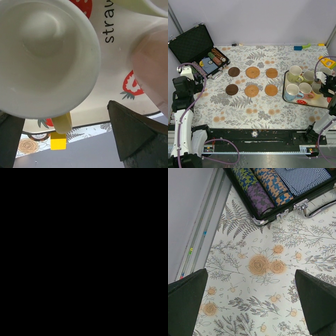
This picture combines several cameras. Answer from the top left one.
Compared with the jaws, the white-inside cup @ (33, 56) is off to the left.
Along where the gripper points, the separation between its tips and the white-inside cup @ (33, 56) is 0.035 m.
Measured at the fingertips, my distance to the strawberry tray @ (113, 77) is 0.099 m.
